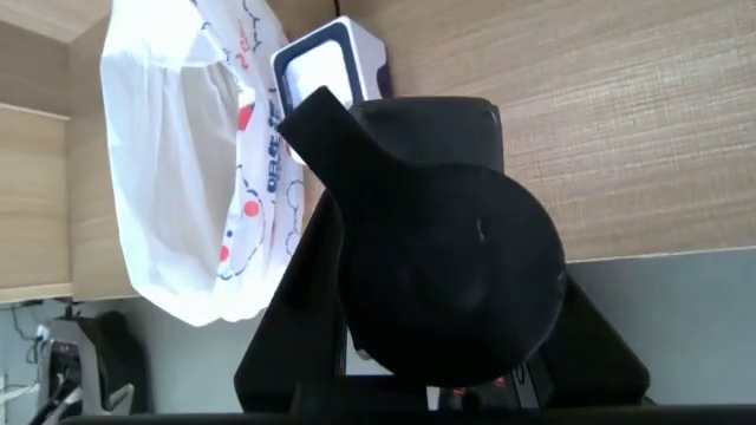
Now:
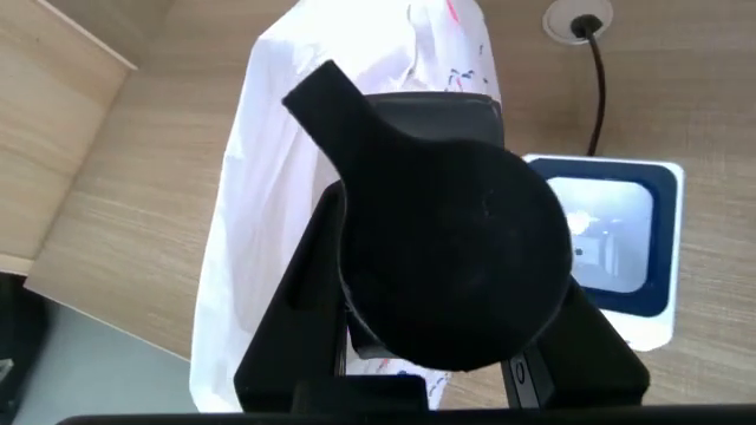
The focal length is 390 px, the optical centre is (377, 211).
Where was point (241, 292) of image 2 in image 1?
[149, 219]
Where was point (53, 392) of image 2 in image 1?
[170, 395]
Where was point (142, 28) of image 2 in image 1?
[55, 87]
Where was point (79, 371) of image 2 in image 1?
[180, 373]
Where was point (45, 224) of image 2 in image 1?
[65, 256]
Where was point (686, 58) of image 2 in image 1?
out of view
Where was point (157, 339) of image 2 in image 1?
hidden
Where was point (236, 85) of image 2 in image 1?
hidden
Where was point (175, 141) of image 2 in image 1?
hidden
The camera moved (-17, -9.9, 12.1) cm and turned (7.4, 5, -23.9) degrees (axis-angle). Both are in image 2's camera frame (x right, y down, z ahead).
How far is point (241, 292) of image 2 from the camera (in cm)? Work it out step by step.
In image 1: (149, 219)
Lens distortion: small
Without the rotation = (149, 219) rotated by (-7.4, -5, 23.9) degrees = (110, 164)
Shift in x = 110 - 241 = -131 px
Pixels from centre = 110 - 377 = -267 px
Depth = (focal length * move right - pixels from centre * move ahead) / shift = (390 * (-17) - (-267) * 12.1) / (-131) = (-6630 - (-3230.7)) / (-131) = -3399.3 / (-131) = 25.9 cm
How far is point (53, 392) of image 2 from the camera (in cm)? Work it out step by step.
In image 1: (170, 395)
Lens distortion: small
Without the rotation = (170, 395) rotated by (-7.4, -5, 23.9) degrees = (34, 350)
Shift in y = 350 - 392 = -42 px
Pixels from centre = 350 - 211 = 139 px
Depth = (focal length * move down - pixels from centre * move ahead) / shift = (390 * (-9.9) - 139 * 12.1) / (-42) = (-3861 - 1681.9) / (-42) = -5542.9 / (-42) = 132.0 cm
